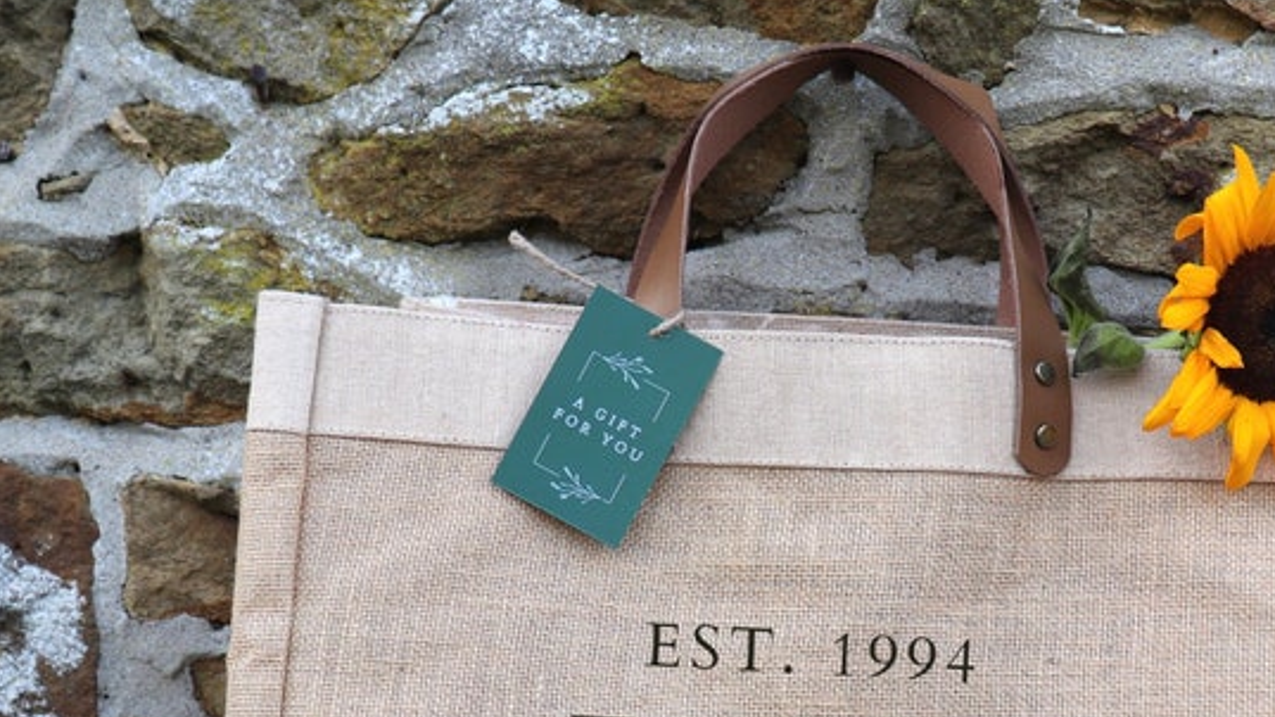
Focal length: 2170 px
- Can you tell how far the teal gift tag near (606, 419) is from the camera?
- 78.0 cm
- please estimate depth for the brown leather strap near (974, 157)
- 82.5 cm
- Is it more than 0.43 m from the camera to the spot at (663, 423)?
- yep
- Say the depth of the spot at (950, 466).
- 78.9 cm
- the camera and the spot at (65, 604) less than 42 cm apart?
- nope
